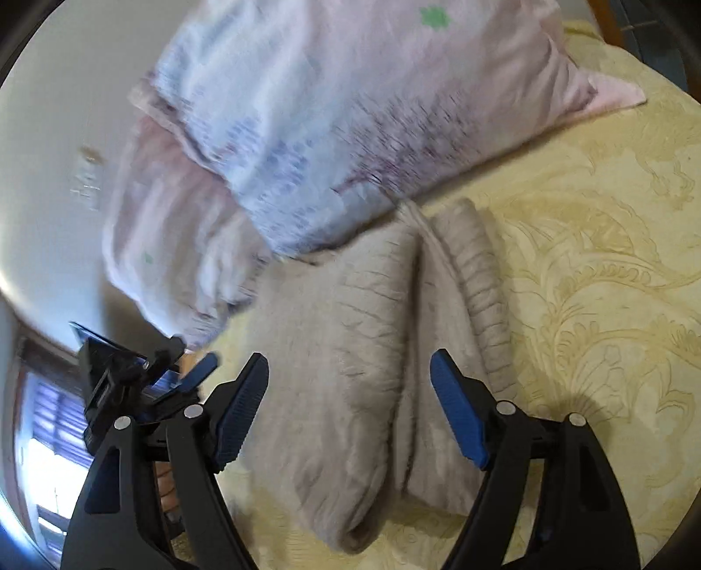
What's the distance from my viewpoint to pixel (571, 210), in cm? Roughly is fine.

Around 13 cm.

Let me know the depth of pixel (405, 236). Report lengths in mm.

About 187 mm.

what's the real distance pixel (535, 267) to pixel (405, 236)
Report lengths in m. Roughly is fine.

Around 0.09 m, point to point.

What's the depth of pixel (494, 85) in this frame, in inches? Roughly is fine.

It's about 5 in away.

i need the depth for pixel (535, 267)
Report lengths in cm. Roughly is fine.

I'd say 14 cm.

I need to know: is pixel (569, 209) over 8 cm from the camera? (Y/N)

Y.

